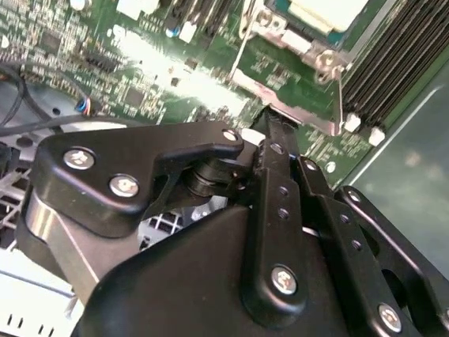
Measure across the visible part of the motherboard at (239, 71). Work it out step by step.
Actual size ≈ 26.7 cm
Edges: (20, 71), (435, 71)
Size in the image = 435 − 20 = 415 px
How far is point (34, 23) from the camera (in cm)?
18.7
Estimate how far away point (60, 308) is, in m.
0.19
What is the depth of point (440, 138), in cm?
17.8
